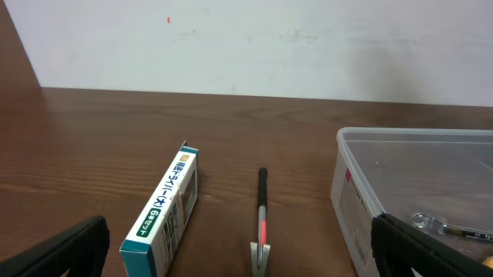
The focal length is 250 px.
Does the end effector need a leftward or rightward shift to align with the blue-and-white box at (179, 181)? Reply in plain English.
Left!
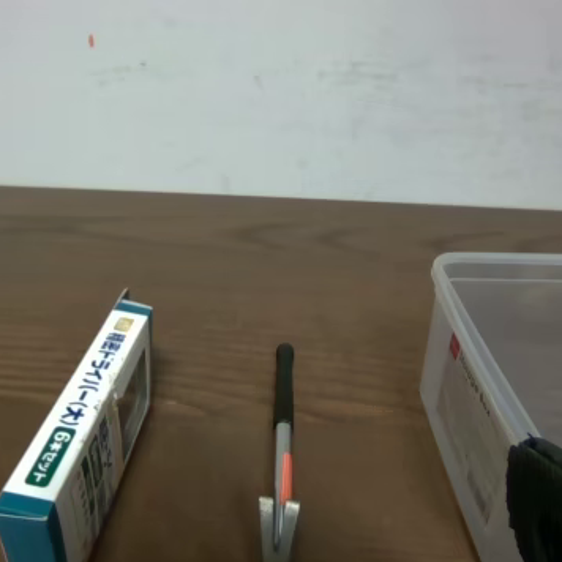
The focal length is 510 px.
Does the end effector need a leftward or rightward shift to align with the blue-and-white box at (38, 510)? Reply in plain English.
Left!
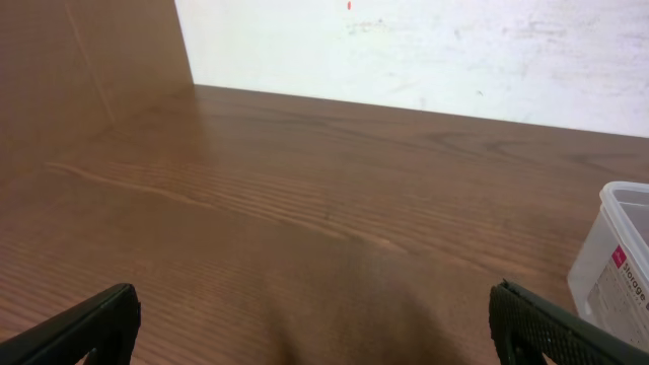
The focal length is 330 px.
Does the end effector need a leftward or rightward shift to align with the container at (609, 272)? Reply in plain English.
Right!
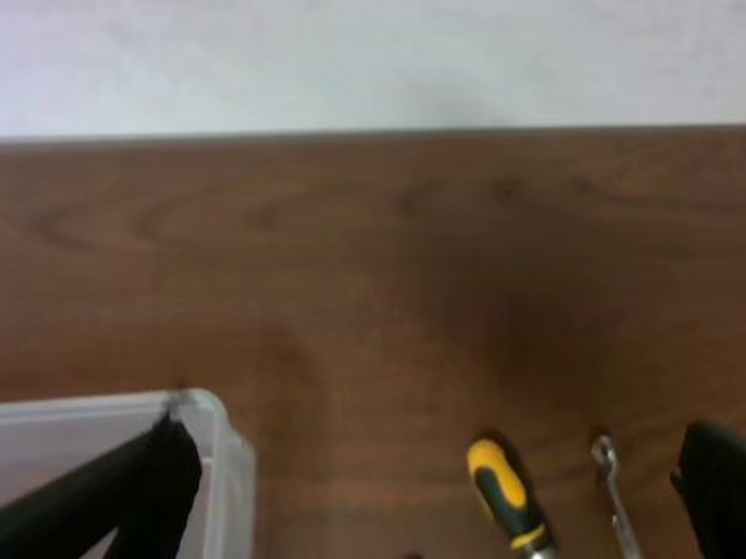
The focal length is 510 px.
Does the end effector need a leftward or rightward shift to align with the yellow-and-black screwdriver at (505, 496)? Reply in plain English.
Right!
